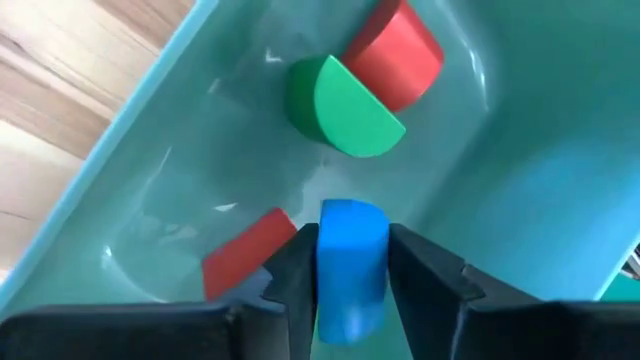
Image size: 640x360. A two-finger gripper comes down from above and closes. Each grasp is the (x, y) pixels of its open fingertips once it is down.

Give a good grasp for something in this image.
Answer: [[291, 163], [360, 68]]

